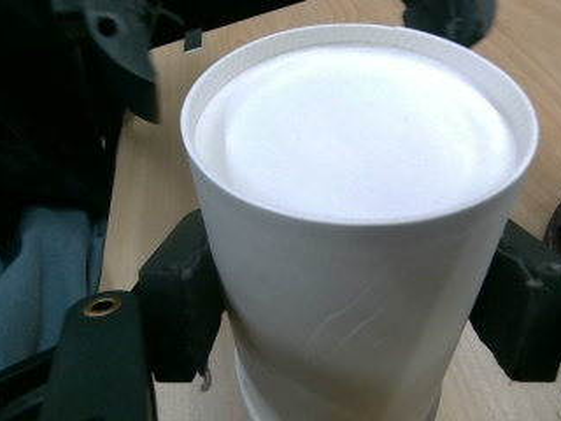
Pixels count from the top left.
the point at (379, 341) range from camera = 6.3 cm.
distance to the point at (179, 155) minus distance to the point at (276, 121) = 24.4 cm.
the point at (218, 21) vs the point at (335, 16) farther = The point at (218, 21).
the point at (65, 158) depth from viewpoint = 31.5 cm.
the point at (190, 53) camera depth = 41.5 cm.
